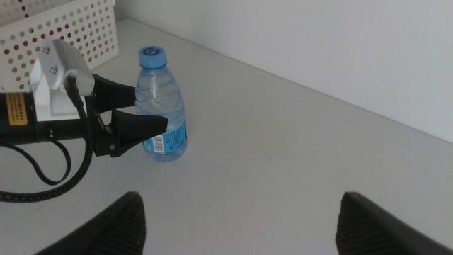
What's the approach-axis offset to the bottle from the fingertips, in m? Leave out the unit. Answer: 0.290
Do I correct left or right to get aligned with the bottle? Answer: left
